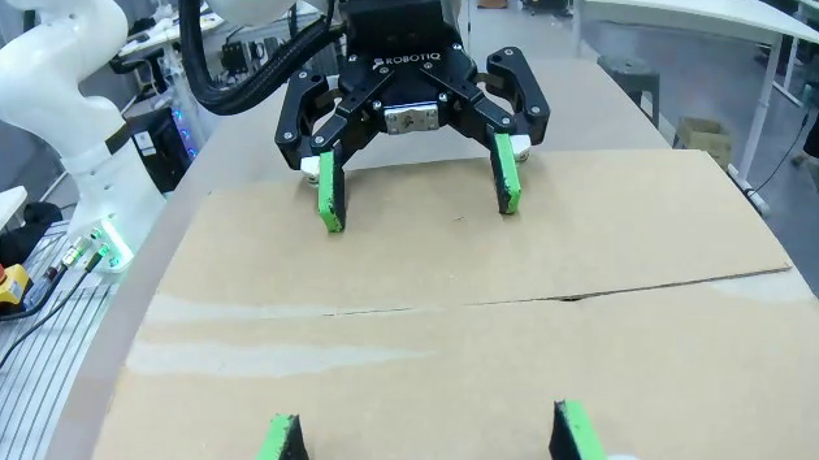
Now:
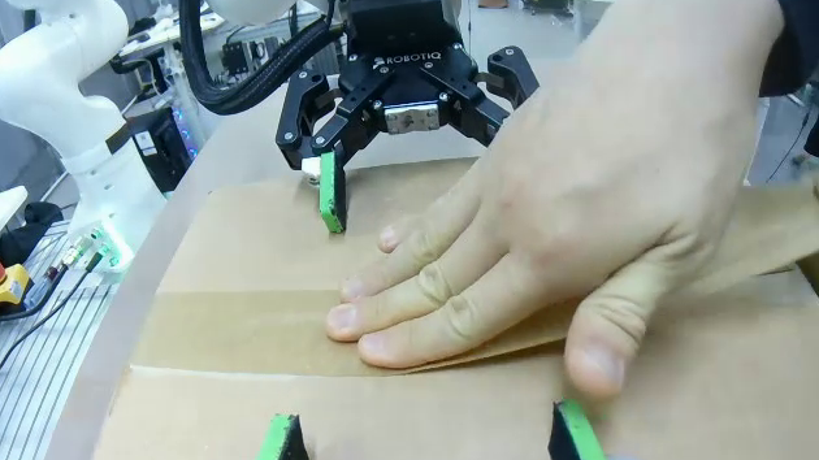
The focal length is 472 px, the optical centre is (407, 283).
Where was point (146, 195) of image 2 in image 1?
[145, 195]
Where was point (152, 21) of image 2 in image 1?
[152, 21]
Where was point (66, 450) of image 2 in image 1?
[66, 449]
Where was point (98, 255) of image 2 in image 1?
[97, 255]
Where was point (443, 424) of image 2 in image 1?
[440, 422]
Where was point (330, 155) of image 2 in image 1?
[329, 154]
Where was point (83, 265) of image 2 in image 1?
[83, 265]
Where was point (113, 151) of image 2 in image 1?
[113, 151]
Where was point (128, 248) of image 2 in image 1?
[127, 249]
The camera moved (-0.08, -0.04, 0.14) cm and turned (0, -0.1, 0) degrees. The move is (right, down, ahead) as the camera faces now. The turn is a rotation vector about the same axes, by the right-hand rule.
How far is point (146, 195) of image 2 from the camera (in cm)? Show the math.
In image 1: (145, 195)
Lens distortion: too large to triangulate
Depth ≈ 62.4 cm
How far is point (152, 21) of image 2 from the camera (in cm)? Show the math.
In image 1: (152, 21)
Lens distortion: too large to triangulate
Depth ≈ 311.4 cm
